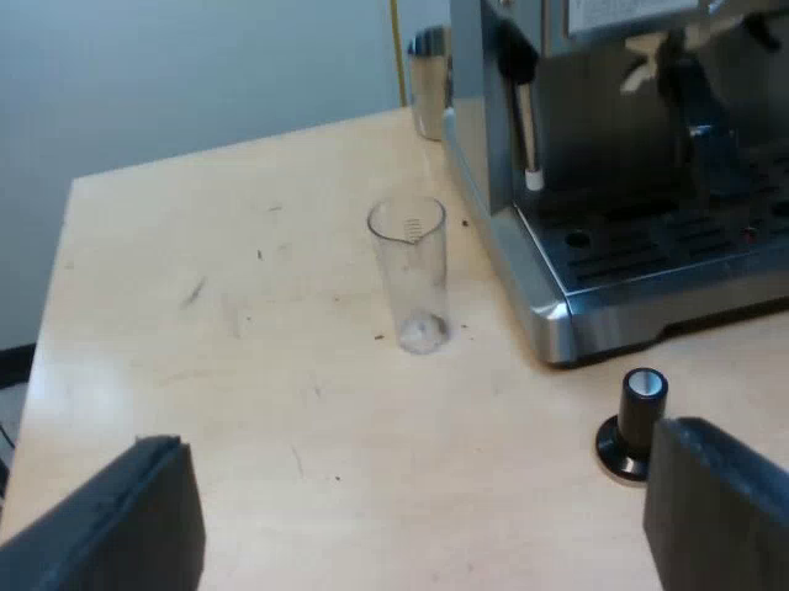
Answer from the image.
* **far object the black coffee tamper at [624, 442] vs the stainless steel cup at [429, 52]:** The stainless steel cup
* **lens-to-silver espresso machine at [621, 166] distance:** 0.568 m
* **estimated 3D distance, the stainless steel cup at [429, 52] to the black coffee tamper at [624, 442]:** 0.467 m
